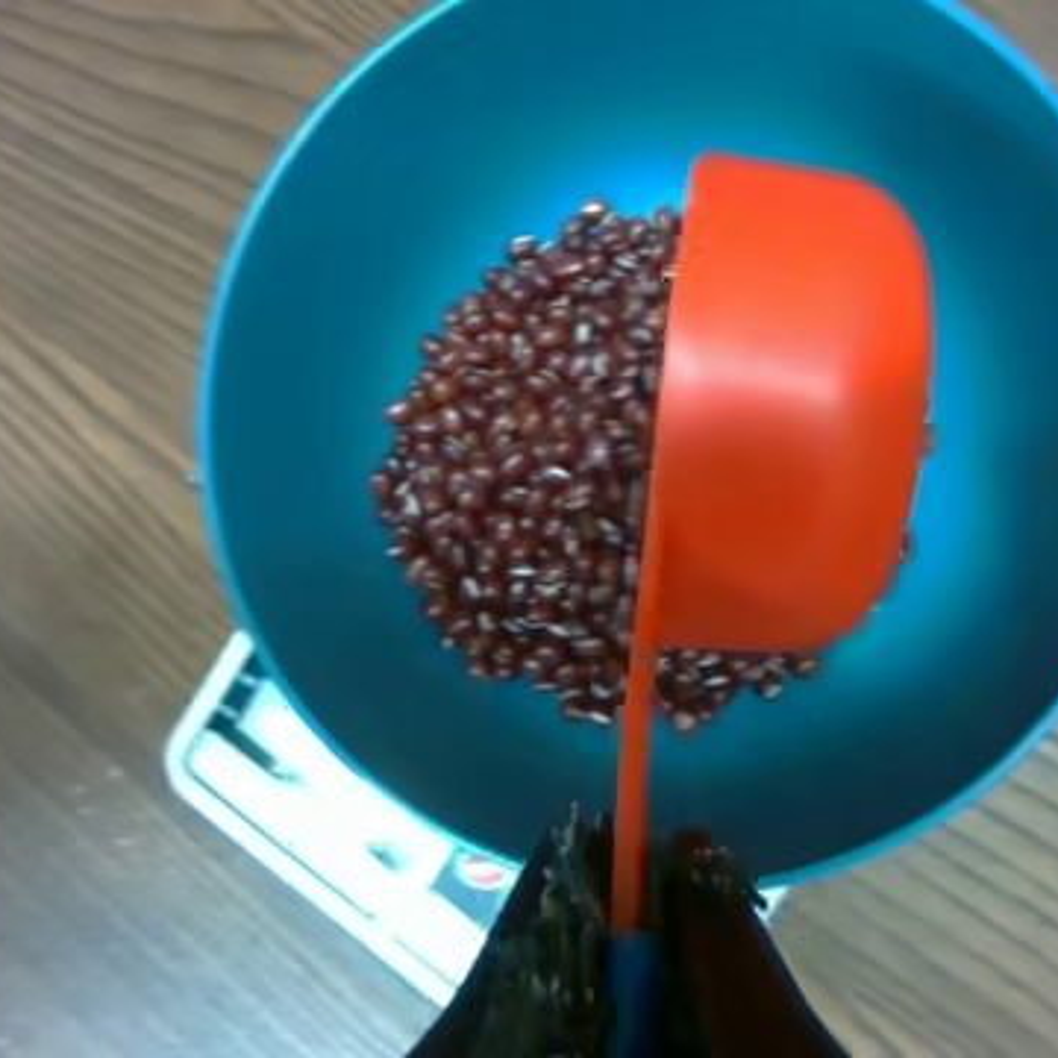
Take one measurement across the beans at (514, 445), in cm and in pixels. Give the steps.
Actual span ≈ 10.3 cm
Opposite edges: (487, 676), (540, 238)
Apparent span = √((540 − 487)² + (676 − 238)²) = 441 px
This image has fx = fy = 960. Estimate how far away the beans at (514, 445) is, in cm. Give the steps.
Depth = focal length × actual span / apparent span = 960 × 10.3 / 441 = 22.4 cm
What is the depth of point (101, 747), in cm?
27.3
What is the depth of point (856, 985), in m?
0.247
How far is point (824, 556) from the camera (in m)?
0.117
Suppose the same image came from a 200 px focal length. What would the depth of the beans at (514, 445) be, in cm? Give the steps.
Depth = focal length × actual span / apparent span = 200 × 10.3 / 441 = 4.7 cm
